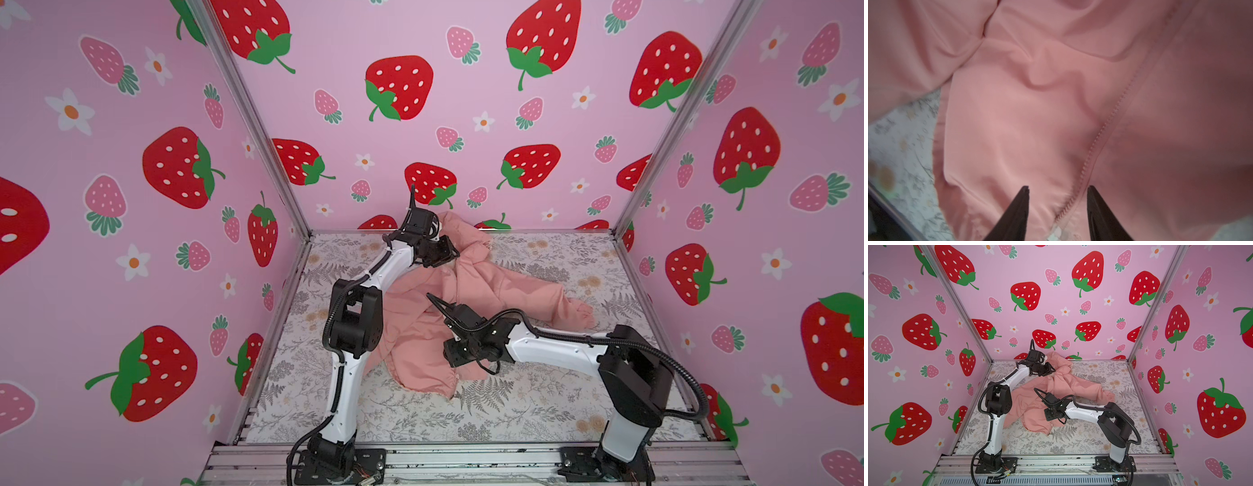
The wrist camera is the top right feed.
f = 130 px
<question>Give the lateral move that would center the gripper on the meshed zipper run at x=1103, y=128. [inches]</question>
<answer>Right by 1.7 inches.</answer>
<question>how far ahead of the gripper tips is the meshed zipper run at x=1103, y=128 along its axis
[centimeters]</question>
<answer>Roughly 4.4 centimeters.</answer>
